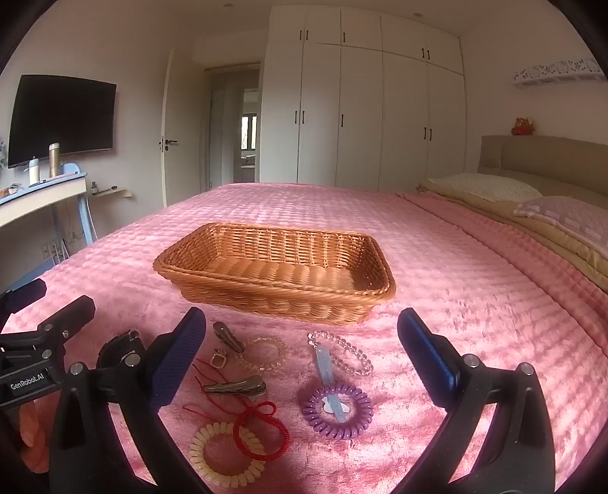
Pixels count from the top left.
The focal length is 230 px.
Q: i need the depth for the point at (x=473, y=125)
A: About 5.4 feet.
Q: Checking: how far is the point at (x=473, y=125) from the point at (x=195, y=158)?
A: About 10.4 feet.
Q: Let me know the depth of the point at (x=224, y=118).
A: About 11.1 feet.
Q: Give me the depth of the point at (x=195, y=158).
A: About 8.4 feet.
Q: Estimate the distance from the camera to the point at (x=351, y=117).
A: About 6.1 feet.
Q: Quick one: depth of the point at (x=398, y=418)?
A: About 0.5 feet.
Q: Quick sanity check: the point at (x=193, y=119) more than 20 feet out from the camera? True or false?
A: False.
